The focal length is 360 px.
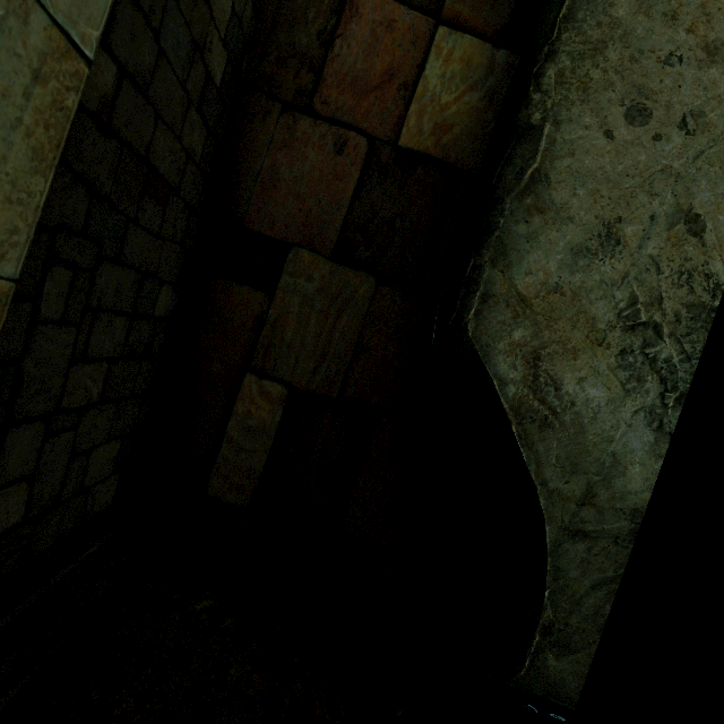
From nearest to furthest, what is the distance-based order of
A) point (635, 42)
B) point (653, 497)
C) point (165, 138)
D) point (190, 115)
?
point (653, 497), point (165, 138), point (190, 115), point (635, 42)

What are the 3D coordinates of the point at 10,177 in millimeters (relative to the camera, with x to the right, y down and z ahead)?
(-745, -392, 768)

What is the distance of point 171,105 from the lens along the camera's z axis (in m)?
2.24

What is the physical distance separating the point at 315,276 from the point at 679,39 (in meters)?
3.18

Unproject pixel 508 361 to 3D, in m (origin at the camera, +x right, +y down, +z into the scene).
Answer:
(1.09, 0.00, 2.70)

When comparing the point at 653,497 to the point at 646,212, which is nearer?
the point at 653,497

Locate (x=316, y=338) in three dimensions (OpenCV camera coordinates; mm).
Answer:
(-407, -206, 3219)

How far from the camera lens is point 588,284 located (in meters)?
2.64

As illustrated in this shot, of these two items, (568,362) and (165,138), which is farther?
(568,362)

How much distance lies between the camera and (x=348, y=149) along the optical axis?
319 centimetres

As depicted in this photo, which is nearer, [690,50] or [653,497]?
[653,497]

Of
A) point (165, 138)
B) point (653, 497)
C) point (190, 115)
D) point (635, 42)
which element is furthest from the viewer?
point (635, 42)

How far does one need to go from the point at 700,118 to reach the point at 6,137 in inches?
151

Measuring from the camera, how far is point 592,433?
2666mm

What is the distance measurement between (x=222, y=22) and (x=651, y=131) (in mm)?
3145

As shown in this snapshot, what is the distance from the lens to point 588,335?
265 centimetres

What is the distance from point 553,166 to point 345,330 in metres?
2.02

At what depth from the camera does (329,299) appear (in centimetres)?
322

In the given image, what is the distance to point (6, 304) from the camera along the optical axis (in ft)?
2.81

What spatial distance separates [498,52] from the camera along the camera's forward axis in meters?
3.25

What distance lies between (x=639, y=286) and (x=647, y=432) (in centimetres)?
106

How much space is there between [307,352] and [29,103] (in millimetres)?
2511

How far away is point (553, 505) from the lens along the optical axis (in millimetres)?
2721
